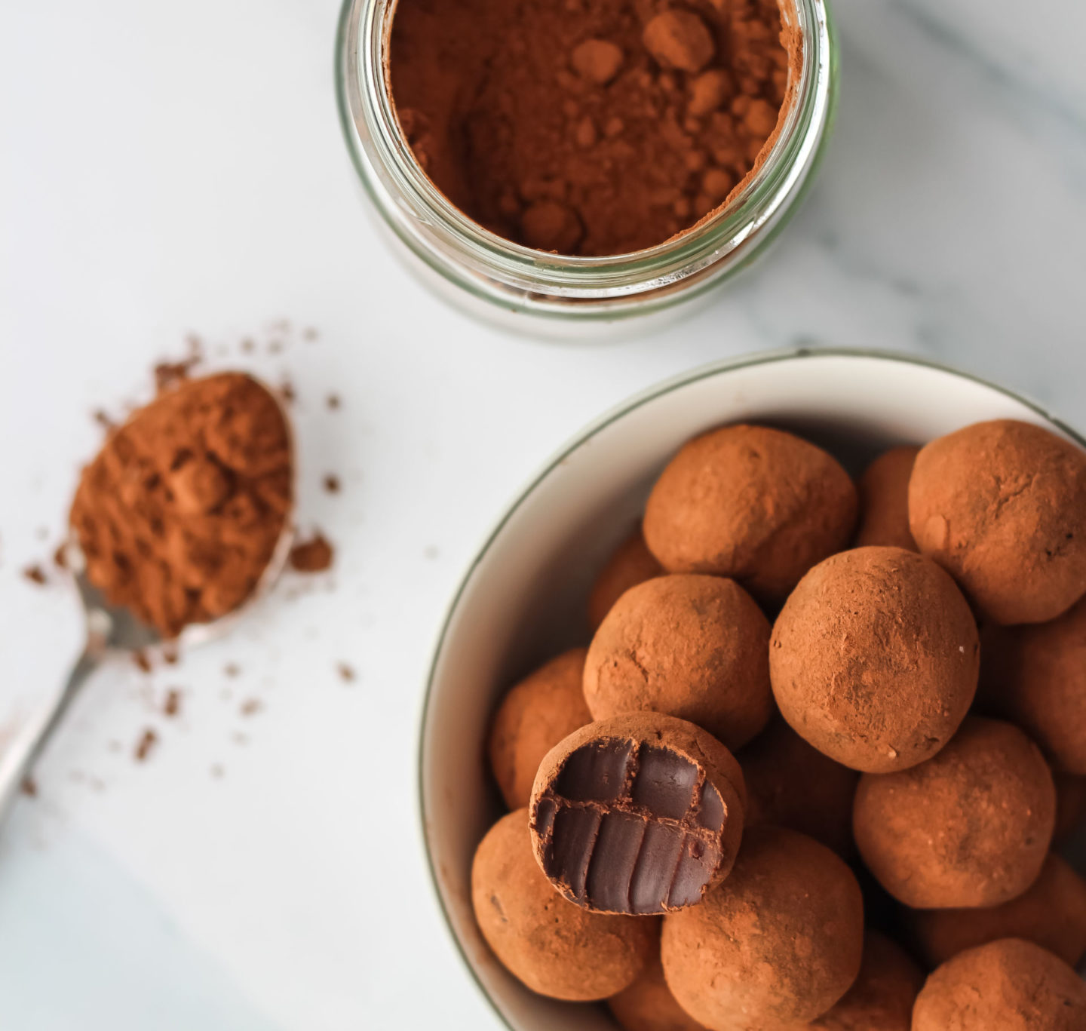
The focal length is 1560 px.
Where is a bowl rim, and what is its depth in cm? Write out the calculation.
Position in the image: (579, 442)
Endpoints: (416, 762), (888, 350)
Apparent size = √((888 - 416)² + (762 - 350)²) = 627 px
Physical size ≈ 9.4 cm
Depth = focal length × physical size / apparent size = 1560 × 9.4 / 627 = 23.4 cm
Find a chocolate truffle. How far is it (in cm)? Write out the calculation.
Position in the image: (875, 658)
Endpoints: (875, 547), (875, 771)
Apparent size = 771 - 547 = 224 px
Physical size ≈ 3.0 cm
Depth = focal length × physical size / apparent size = 1560 × 3.0 / 224 = 20.9 cm
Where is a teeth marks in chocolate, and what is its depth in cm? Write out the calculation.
Position in the image: (630, 828)
Endpoints: (532, 811), (721, 848)
Apparent size = √((721 - 532)² + (848 - 811)²) = 193 px
Physical size ≈ 2.5 cm
Depth = focal length × physical size / apparent size = 1560 × 2.5 / 193 = 20.2 cm
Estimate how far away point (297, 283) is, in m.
0.290
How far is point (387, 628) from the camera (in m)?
0.286
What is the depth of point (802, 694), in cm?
20.9
